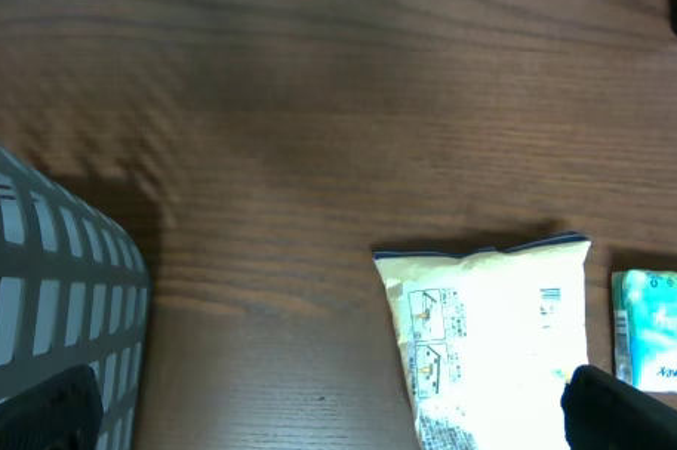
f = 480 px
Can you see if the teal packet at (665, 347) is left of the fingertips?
No.
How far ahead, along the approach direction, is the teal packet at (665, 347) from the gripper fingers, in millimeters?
158 millimeters.
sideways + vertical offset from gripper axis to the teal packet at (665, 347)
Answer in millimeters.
Right: 207 millimeters; down: 123 millimeters.
